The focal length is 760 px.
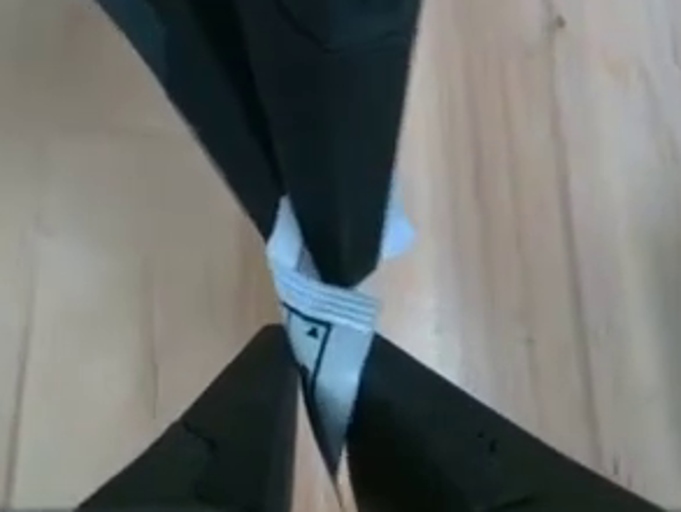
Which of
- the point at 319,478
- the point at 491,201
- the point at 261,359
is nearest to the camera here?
the point at 261,359

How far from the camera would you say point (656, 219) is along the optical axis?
18.3cm

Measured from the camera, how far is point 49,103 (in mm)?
164

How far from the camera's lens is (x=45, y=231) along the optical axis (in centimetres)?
15.7

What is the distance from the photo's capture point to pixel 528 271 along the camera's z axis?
17.4 cm

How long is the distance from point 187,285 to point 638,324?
0.099m

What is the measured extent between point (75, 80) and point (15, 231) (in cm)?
3.8

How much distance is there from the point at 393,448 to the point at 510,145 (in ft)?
0.379

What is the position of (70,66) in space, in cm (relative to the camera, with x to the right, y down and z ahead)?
(-6.2, -4.4, 16.7)

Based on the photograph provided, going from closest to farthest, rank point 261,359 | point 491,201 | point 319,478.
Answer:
1. point 261,359
2. point 319,478
3. point 491,201

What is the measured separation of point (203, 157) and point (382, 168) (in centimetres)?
7.3

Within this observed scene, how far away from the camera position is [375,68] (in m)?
0.098

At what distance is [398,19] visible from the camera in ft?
0.325

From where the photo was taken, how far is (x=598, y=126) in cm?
18.7

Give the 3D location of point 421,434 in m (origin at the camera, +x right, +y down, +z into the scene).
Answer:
(0.008, 0.017, 0.075)

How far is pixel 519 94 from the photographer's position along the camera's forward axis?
0.186m

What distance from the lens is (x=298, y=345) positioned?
10.4 centimetres

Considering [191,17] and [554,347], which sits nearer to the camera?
[191,17]

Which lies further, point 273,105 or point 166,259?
point 166,259

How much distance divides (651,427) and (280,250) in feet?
0.345

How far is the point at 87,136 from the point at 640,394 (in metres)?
0.133

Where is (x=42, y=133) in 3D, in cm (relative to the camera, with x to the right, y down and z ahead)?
(-6.7, -2.7, 16.2)
